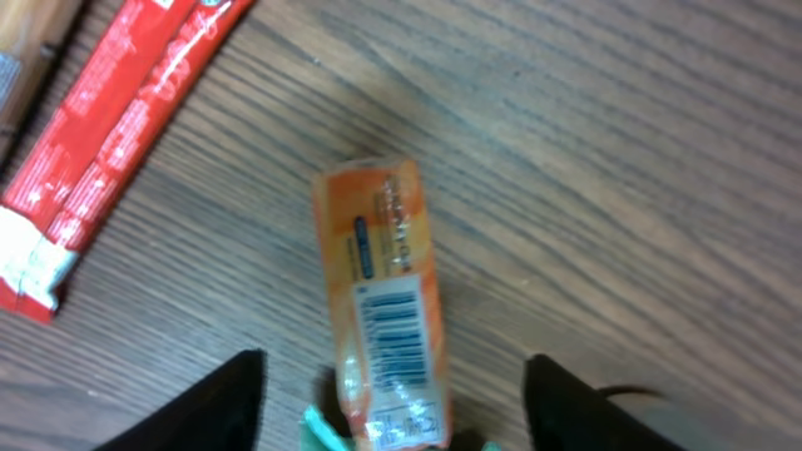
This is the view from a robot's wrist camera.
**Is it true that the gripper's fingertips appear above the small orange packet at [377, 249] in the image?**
no

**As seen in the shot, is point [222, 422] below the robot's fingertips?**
yes

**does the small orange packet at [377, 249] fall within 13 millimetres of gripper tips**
no

